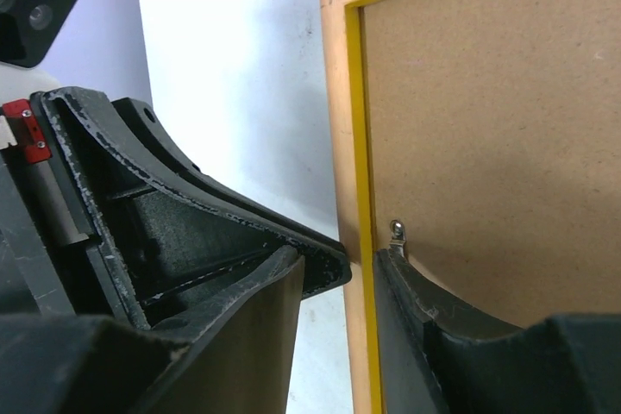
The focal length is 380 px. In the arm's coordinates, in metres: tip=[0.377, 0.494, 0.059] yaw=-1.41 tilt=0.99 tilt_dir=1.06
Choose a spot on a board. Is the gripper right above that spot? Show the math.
Board: pixel (542, 147)
Spot straight below the gripper: (385, 234)
Offset right in the image ≈ 0.060 m
Offset up in the image ≈ 0.047 m
Image right, in the arm's axes = (cos(yaw), sin(yaw)) = (cos(-1.41), sin(-1.41)) = (0.160, -0.987)
Image up, in the arm's axes = (-sin(yaw), cos(yaw)) = (0.987, 0.160)
Move = offset right × image right + offset up × image up = 0.060 × (0.160, -0.987) + 0.047 × (0.987, 0.160) = (0.056, -0.052) m
Target = tip + move = (0.377, 0.494) + (0.056, -0.052) = (0.433, 0.442) m
Length of the move = √(0.056² + (-0.052)²) = 0.076 m
Lined up (within 0.02 m)? 0.076 ≥ 0.02, so no
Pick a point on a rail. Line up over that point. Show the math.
Rail: pixel (336, 129)
Spot straight below the gripper: (385, 234)
Offset right in the image ≈ -0.022 m
Offset up in the image ≈ 0.044 m
Image right, in the arm's axes = (cos(yaw), sin(yaw)) = (cos(-1.41), sin(-1.41)) = (0.160, -0.987)
Image up, in the arm's axes = (-sin(yaw), cos(yaw)) = (0.987, 0.160)
Move = offset right × image right + offset up × image up = -0.022 × (0.160, -0.987) + 0.044 × (0.987, 0.160) = (0.040, 0.029) m
Target = tip + move = (0.377, 0.494) + (0.040, 0.029) = (0.417, 0.523) m
Length of the move = √(0.040² + 0.029²) = 0.049 m
Lined up before the move (within 0.02 m)? 0.049 ≥ 0.02, so no
